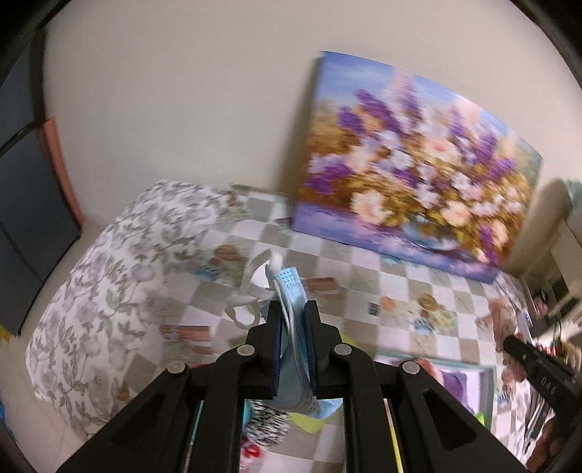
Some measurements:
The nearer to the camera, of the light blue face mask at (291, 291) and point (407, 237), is the light blue face mask at (291, 291).
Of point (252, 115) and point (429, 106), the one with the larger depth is point (252, 115).
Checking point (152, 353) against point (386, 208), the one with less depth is point (152, 353).
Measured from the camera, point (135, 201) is 21.1 inches away.
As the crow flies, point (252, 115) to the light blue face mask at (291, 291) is 19.2 inches.
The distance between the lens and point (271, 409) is 9.3 inches.
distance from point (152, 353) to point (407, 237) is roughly 21.4 inches
